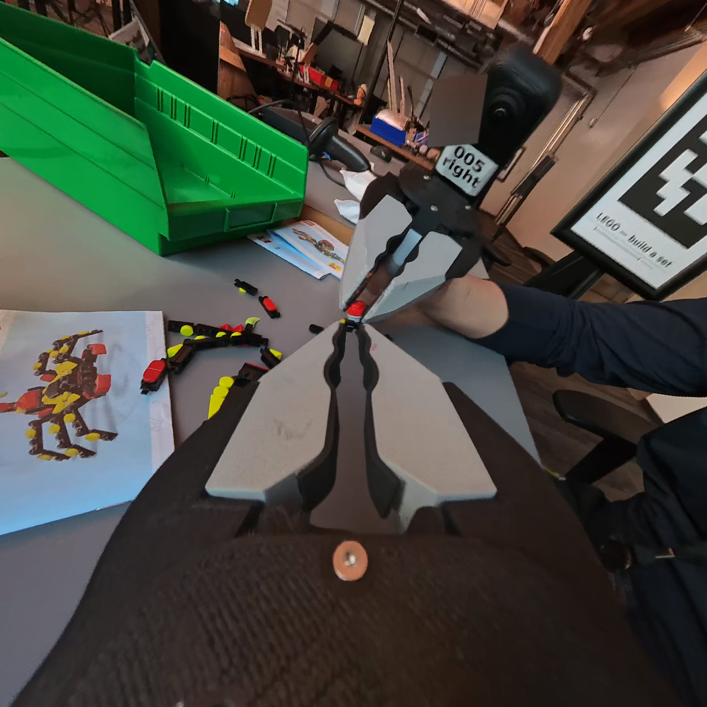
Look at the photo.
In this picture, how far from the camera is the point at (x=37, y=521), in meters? 0.117
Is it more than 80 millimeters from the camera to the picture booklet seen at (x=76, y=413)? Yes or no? yes
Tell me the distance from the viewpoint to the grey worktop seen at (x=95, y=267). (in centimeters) 22.9
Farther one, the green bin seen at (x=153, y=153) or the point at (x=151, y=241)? point at (x=151, y=241)
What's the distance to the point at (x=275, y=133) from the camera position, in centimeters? 36.6
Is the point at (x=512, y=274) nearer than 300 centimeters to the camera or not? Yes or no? no
